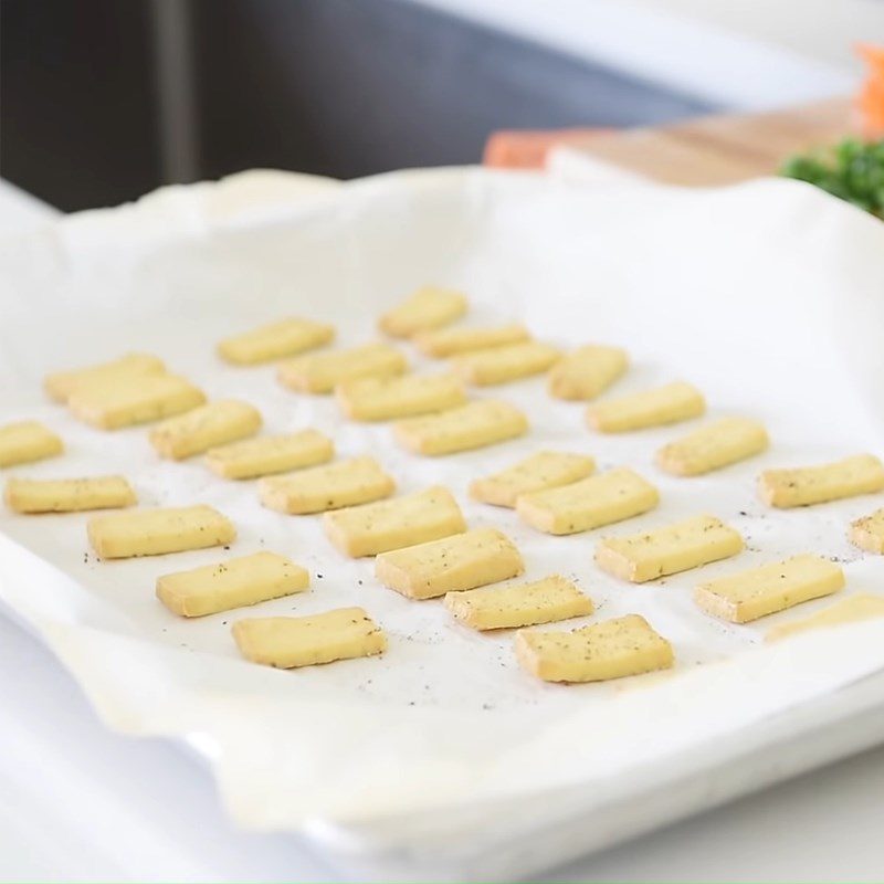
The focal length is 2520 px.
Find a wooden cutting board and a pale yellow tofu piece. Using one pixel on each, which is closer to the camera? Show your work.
Wooden cutting board: pixel (723, 143), depth ~ 136.7 cm
Pale yellow tofu piece: pixel (595, 651), depth ~ 87.9 cm
Compare the depths: 87.9 < 136.7
Closer: pale yellow tofu piece
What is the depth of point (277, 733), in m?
0.780
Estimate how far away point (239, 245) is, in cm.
117.9
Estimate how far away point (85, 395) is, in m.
1.072
